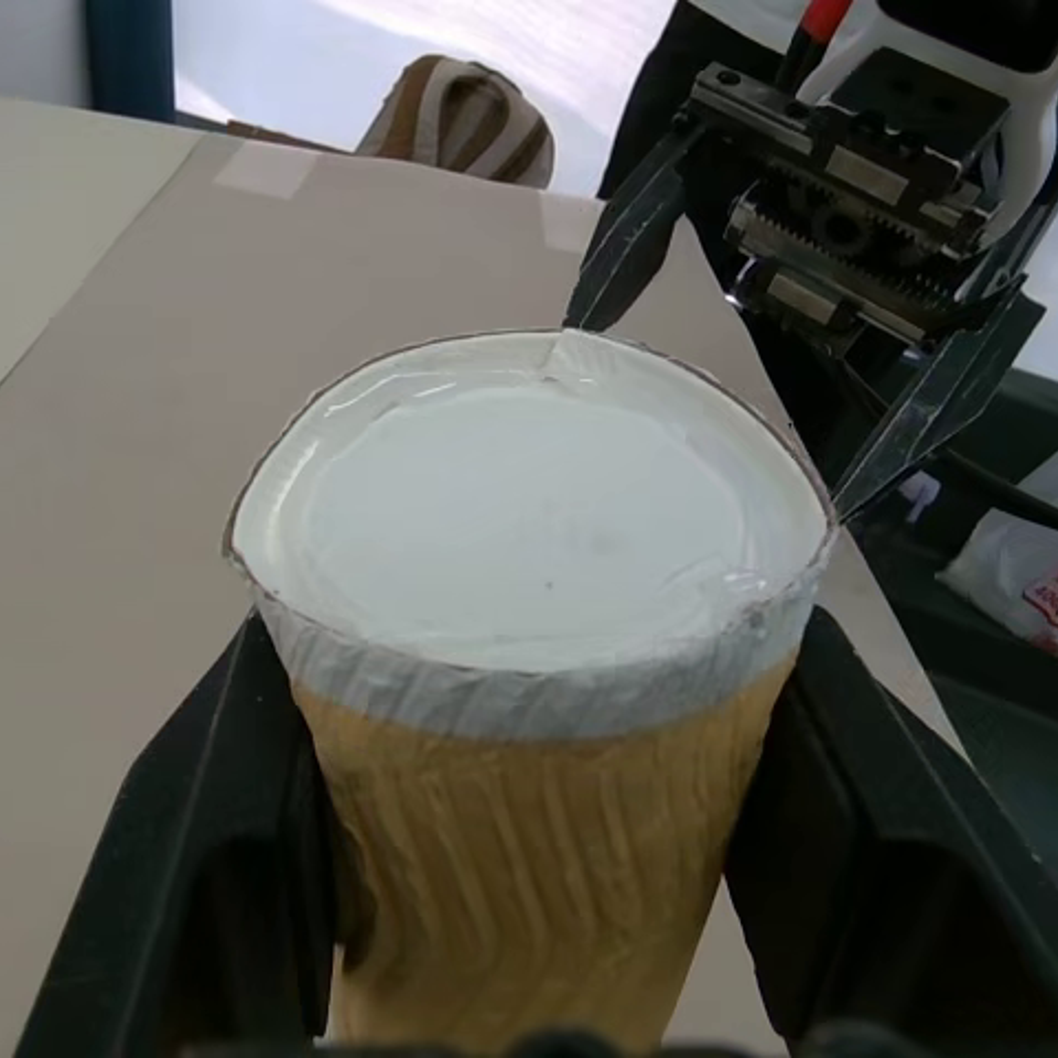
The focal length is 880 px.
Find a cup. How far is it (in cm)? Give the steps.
Position in the image: (530, 552)
Endpoints: (265, 618), (748, 779)
Apparent span = sqrt((748 - 265)^2 + (779 - 618)^2) = 509 px
Real span: about 4.0 cm
Distance = focal length * real span / apparent span = 880 * 4.0 / 509 = 6.9 cm
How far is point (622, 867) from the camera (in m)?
0.06
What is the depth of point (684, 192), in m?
0.20
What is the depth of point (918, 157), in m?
0.19
